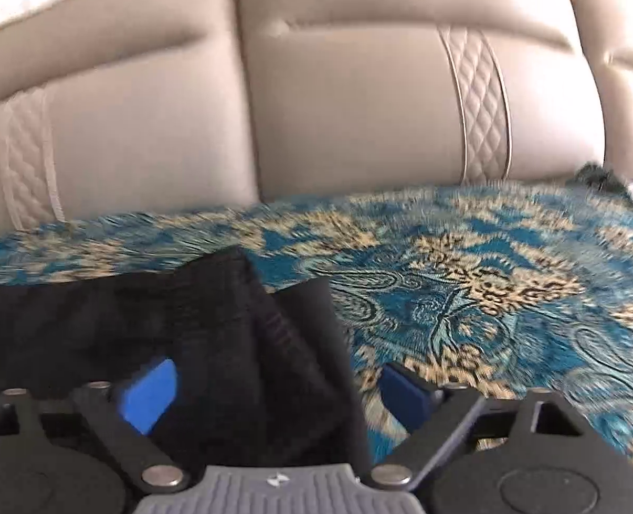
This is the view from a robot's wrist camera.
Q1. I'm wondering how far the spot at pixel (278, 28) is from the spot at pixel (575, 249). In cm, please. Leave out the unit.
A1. 47.7

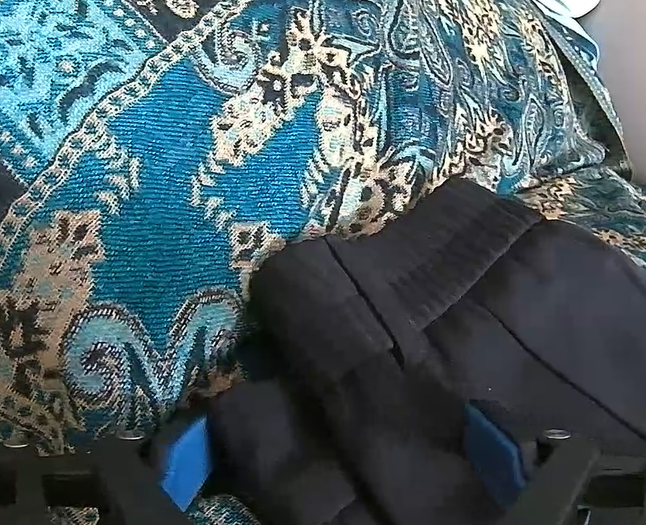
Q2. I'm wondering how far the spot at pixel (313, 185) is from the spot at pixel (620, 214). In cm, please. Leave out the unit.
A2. 28.1

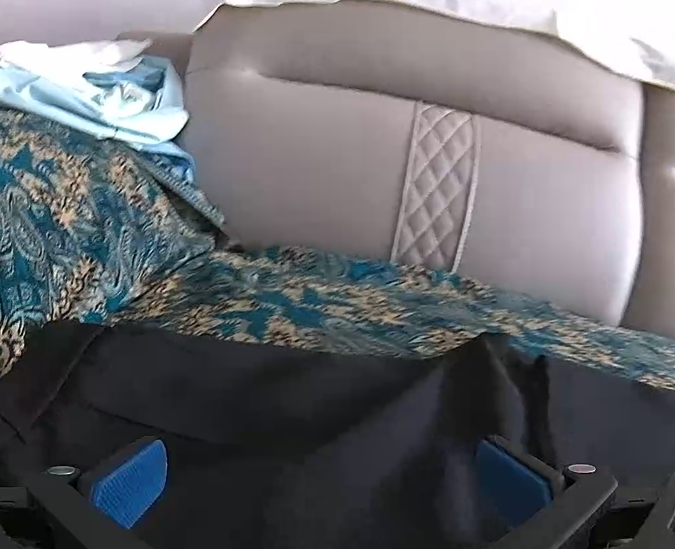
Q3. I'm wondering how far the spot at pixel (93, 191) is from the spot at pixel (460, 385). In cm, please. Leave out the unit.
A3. 37.9

